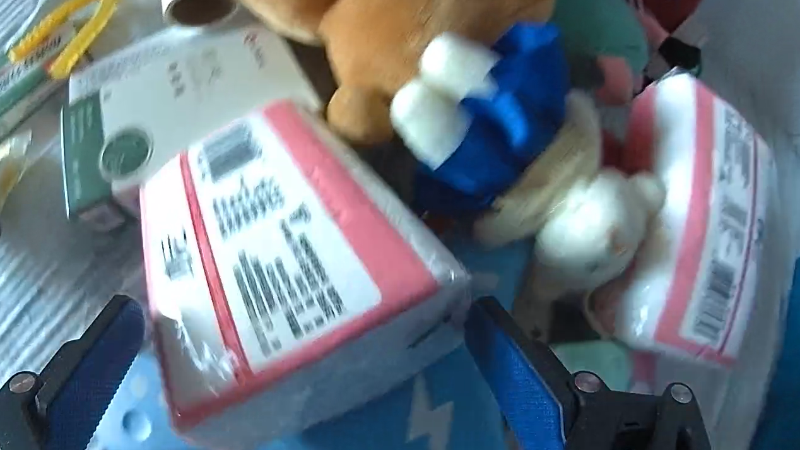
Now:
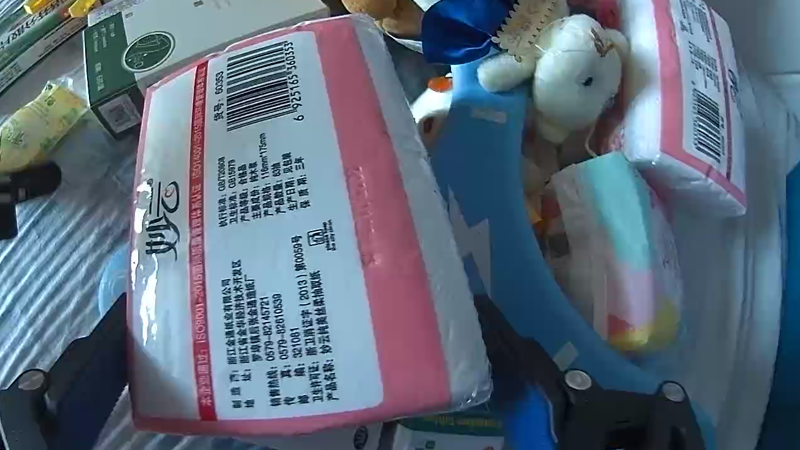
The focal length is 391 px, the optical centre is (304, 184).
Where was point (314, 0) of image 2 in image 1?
[305, 97]
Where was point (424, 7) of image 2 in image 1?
[422, 162]
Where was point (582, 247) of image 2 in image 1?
hidden
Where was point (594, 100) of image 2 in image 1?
[598, 274]
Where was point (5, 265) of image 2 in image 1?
[1, 343]
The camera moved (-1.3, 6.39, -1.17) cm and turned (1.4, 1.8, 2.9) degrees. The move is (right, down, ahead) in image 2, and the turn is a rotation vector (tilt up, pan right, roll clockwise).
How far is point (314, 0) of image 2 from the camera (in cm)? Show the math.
Same point in image 1: (305, 97)
Lens distortion: too large to triangulate
Depth by eye ≈ 20.0 cm
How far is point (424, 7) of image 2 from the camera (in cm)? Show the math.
Same point in image 1: (422, 162)
Lens distortion: too large to triangulate
Depth by eye ≈ 14.0 cm
